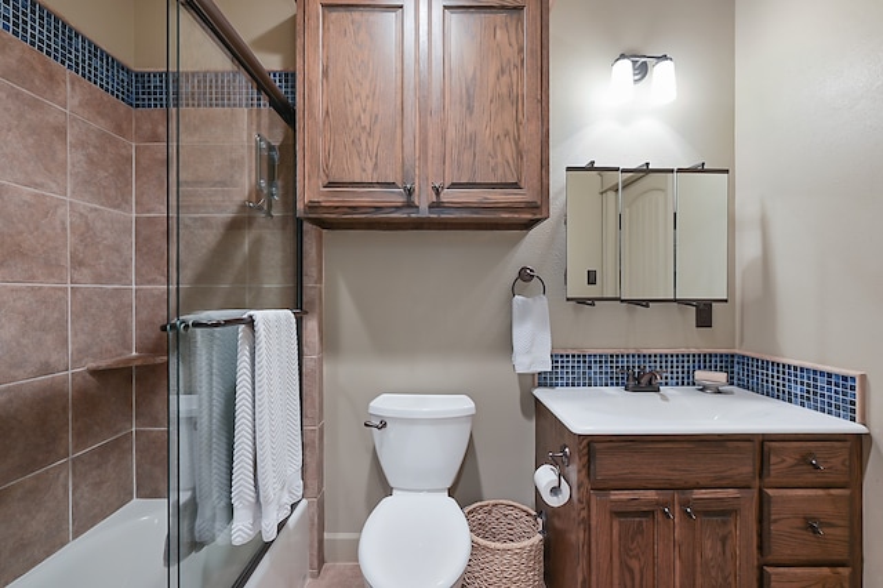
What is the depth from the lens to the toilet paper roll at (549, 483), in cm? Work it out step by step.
Edge pixels: (540, 466), (563, 505)
Real span parallel to the image plane ≈ 15.3 cm
Span in pixels = √((563 - 540)² + (505 - 466)²) = 45 px
Focal length ≈ 470 px
Distance from the camera = focal length × real span / span in pixels = 470 × 15.3 / 45 = 159.8 cm
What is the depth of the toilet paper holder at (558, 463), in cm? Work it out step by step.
Edge pixels: (549, 451), (563, 481)
Real span parallel to the image plane ≈ 11.3 cm
Span in pixels = √((563 - 549)² + (481 - 451)²) = 33 px
Distance from the camera = focal length × real span / span in pixels = 470 × 11.3 / 33 = 160.9 cm
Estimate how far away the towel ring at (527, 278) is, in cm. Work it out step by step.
Edge pixels: (511, 287), (546, 287)
Real span parallel to the image plane ≈ 15.5 cm
Span in pixels = 546 - 511 = 35 px
Distance from the camera = focal length × real span / span in pixels = 470 × 15.5 / 35 = 208.1 cm
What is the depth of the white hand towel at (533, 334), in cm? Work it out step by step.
Edge pixels: (532, 296), (531, 373)
Real span parallel to the image plane ≈ 33.1 cm
Span in pixels = √((532 - 531)² + (373 - 296)²) = 77 px
Distance from the camera = focal length × real span / span in pixels = 470 × 33.1 / 77 = 202.0 cm
